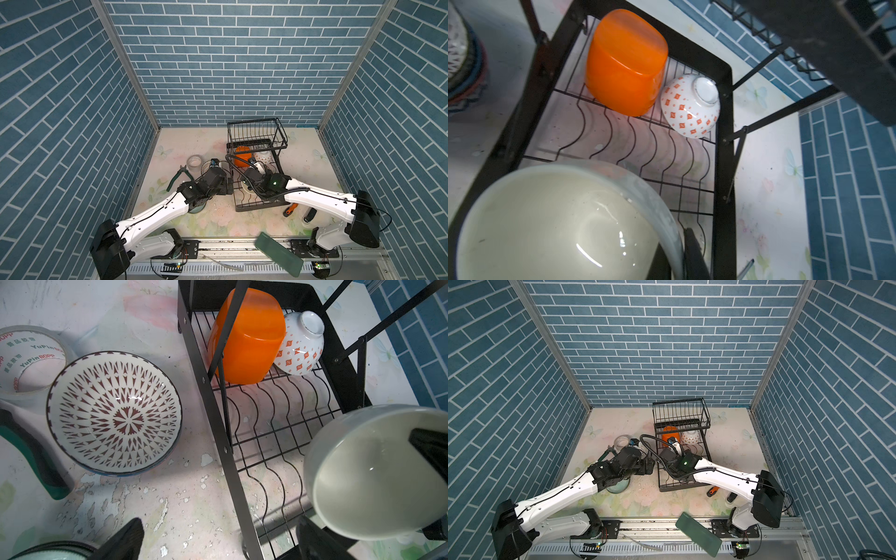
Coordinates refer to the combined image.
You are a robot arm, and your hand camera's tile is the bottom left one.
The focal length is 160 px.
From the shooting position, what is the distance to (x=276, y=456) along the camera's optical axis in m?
0.279

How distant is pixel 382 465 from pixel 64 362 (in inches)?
16.60

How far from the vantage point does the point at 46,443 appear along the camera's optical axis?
0.205 metres

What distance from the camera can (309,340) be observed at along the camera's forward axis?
27.0cm

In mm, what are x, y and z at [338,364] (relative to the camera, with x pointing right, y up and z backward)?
(238, 127, -309)

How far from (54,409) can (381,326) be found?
42.4cm

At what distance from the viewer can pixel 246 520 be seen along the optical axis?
0.188 m

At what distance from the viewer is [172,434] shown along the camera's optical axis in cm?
18.1

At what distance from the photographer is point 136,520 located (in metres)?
0.092

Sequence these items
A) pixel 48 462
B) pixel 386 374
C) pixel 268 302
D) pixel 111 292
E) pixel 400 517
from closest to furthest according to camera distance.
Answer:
pixel 400 517 → pixel 48 462 → pixel 268 302 → pixel 111 292 → pixel 386 374

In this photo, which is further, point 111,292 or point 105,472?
point 111,292

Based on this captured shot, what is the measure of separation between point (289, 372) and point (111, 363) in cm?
28.6

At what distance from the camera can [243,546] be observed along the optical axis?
23.6 centimetres

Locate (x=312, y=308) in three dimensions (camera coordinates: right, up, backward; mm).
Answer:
(199, 243, -329)

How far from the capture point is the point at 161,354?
277mm

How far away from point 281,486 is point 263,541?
3.32 inches

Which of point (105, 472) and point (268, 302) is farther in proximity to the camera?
point (268, 302)
